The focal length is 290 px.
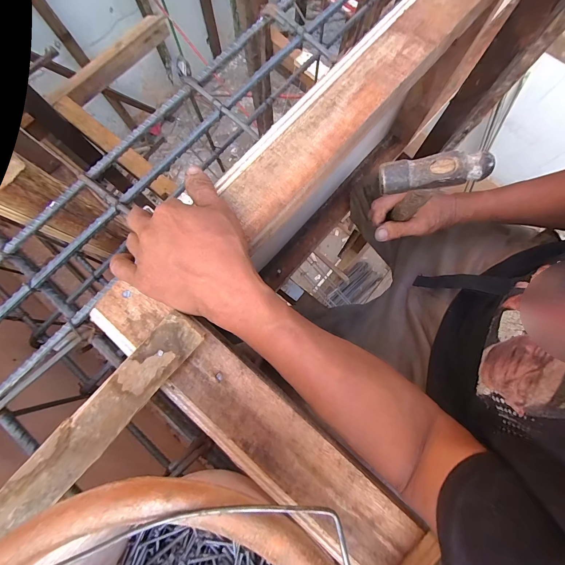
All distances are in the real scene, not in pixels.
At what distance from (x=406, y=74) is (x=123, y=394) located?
1.408 ft

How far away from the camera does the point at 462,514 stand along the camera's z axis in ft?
0.629

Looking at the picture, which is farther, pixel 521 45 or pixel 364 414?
pixel 521 45

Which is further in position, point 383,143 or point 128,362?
point 383,143

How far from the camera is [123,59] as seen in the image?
826 mm

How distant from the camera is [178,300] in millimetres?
251

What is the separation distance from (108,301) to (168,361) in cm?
8.8

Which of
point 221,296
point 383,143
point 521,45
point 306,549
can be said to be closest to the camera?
point 306,549

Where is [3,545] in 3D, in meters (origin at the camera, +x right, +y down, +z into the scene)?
(-0.142, 0.134, 0.148)

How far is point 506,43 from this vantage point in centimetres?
39.0

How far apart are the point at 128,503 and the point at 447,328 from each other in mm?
388

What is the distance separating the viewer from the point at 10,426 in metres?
0.310

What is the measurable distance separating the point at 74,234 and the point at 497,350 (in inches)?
21.76

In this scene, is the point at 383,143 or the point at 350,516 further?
the point at 383,143

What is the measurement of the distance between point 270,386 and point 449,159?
237 mm

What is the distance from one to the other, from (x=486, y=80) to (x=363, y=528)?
1.962 feet

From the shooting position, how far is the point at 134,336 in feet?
0.889

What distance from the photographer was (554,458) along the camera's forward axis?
0.552 feet

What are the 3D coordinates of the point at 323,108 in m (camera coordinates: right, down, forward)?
(0.044, -0.188, 0.314)

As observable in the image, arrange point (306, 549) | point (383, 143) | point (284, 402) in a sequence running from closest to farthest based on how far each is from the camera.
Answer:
point (306, 549), point (284, 402), point (383, 143)

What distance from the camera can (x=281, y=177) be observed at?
0.299 metres

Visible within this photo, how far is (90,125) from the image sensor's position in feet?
2.587

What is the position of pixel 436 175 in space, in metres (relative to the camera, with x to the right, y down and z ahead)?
(0.118, -0.082, 0.223)
